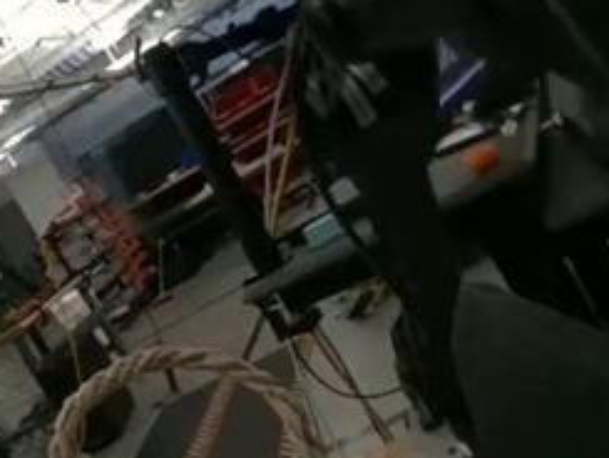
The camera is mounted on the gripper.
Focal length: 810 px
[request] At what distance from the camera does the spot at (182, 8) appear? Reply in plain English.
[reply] The z-distance from the camera to the spot at (182, 8) is 495.6 centimeters.
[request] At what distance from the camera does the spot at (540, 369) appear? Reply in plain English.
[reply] The z-distance from the camera to the spot at (540, 369) is 9.4 centimeters.
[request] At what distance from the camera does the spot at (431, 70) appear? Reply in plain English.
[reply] The z-distance from the camera to the spot at (431, 70) is 51.0 centimeters.
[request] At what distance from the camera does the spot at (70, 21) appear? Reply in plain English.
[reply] The z-distance from the camera to the spot at (70, 21) is 479.9 centimeters.
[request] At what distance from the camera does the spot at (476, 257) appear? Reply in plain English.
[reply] The z-distance from the camera to the spot at (476, 257) is 112.4 centimeters.
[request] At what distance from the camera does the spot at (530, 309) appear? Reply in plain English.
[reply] The z-distance from the camera to the spot at (530, 309) is 10.1 centimeters.
